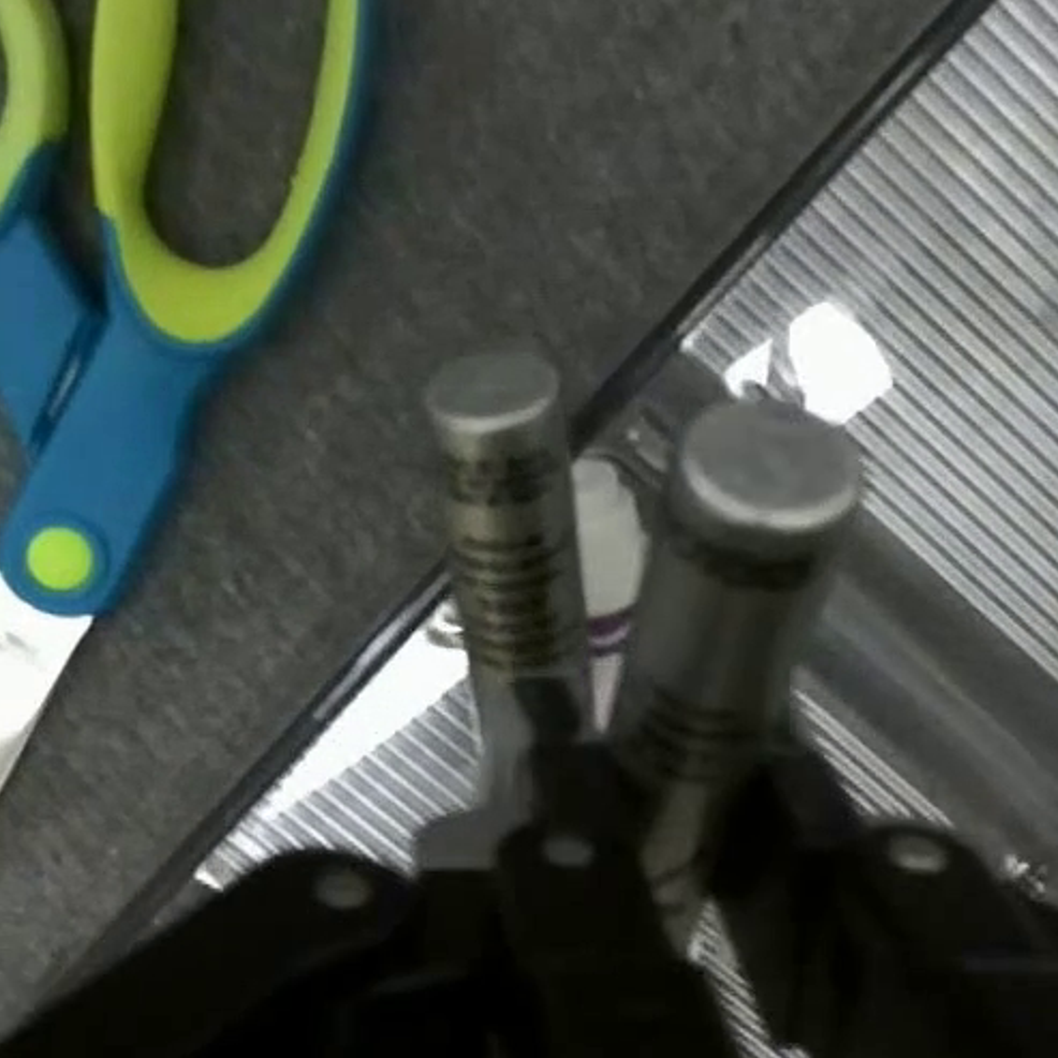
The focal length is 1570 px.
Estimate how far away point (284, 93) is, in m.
0.236
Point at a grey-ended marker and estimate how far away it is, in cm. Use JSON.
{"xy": [765, 481], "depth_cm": 12.4}
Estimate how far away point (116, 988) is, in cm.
10.7
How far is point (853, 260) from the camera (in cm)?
24.5
